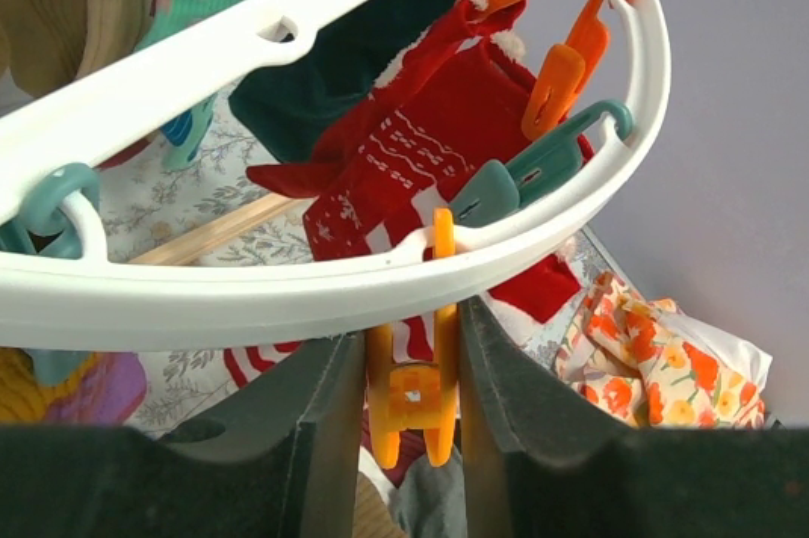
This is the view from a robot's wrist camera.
Operator: Is the fingertip distance to the orange clip at <409, 387> shorter than 6 cm? Answer yes or no.
Robot: yes
